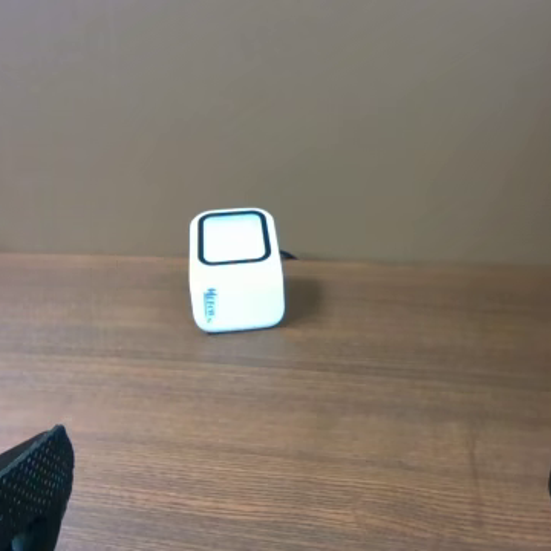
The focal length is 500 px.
In camera coordinates, the white rounded-rectangular scanner has a depth of 48.7 centimeters.
Relative to my fingers, the white rounded-rectangular scanner is on my left.
